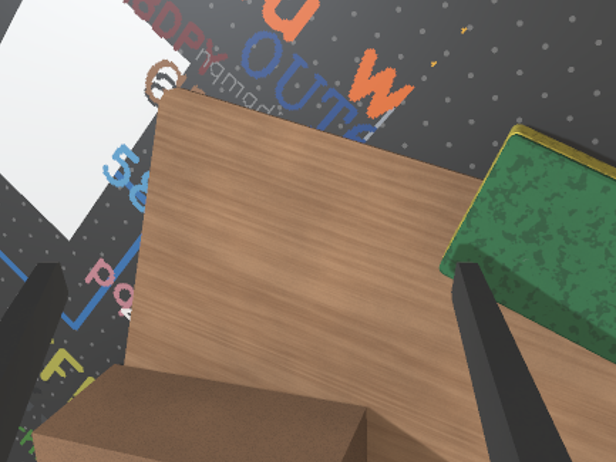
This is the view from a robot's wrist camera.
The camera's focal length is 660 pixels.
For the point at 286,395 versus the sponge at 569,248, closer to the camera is the sponge at 569,248.
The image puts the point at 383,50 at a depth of 256 millimetres.
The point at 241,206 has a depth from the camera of 296 millimetres.
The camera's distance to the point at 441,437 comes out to 299 millimetres.
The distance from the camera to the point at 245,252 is 303 millimetres.
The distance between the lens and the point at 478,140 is 254 millimetres.
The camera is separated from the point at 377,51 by 256 millimetres.
